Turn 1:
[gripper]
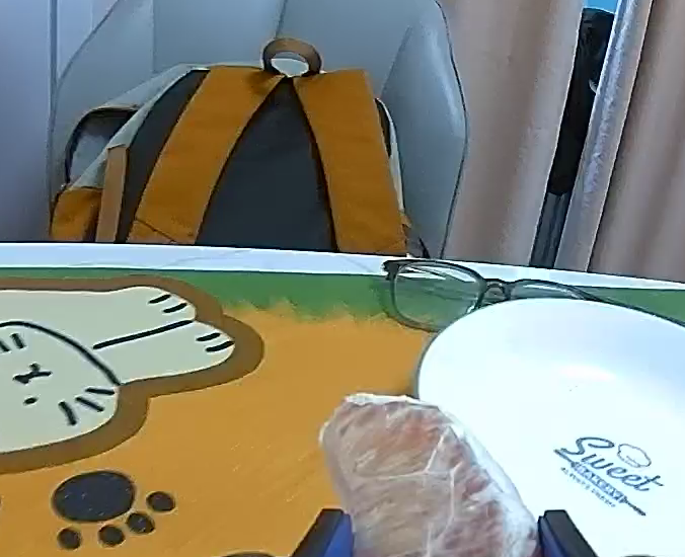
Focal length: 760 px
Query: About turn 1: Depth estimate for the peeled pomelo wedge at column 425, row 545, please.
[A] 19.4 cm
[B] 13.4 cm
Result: [B]
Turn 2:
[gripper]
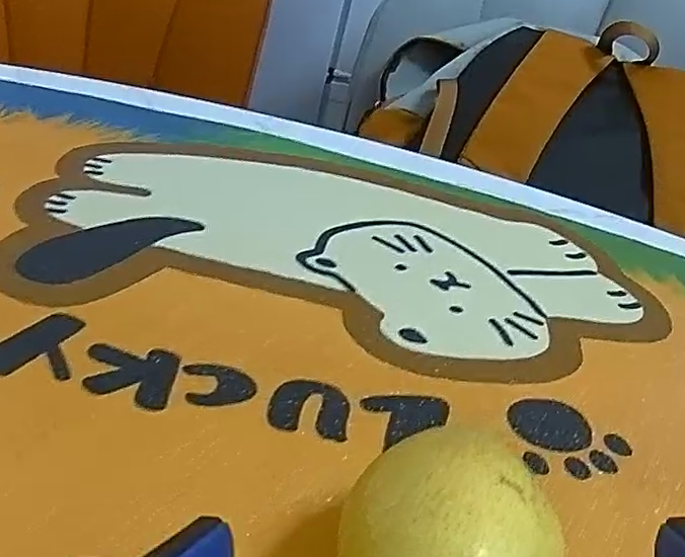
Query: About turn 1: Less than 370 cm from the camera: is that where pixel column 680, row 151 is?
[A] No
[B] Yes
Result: [B]
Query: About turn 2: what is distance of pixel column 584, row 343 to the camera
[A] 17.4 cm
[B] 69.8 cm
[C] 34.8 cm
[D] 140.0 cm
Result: [C]
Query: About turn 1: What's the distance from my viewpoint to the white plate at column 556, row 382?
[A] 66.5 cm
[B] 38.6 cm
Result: [B]
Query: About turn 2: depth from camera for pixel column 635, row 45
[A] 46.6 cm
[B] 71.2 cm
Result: [B]
